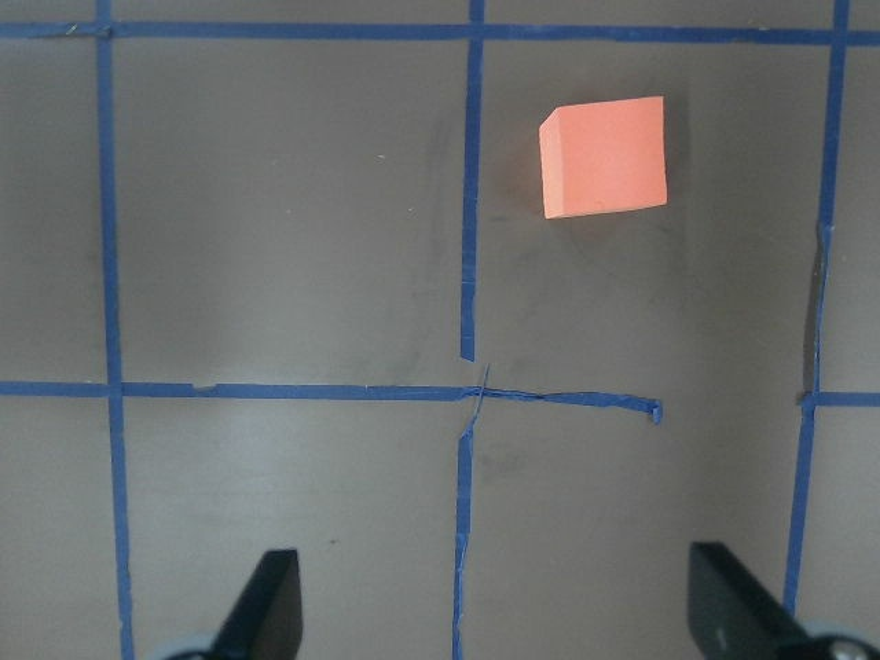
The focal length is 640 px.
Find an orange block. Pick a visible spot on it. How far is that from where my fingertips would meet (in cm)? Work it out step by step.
Where the fingertips would meet: at (490, 561), depth ≈ 16.0 cm
Orange block: at (602, 164), depth ≈ 36.4 cm
Forward = object depth - fingertip depth = 36.4 - 16.0 = 20.4 cm
Right of the fingertips ≈ 8.0 cm
Down from the fingertips ≈ -15.4 cm
Total distance = √(forward² + right² + down²) = √(20.4² + 8.0² + (-15.4)²) = 26.8 cm
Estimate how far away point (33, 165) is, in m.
0.424
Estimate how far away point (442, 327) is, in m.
0.437
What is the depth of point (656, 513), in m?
0.453
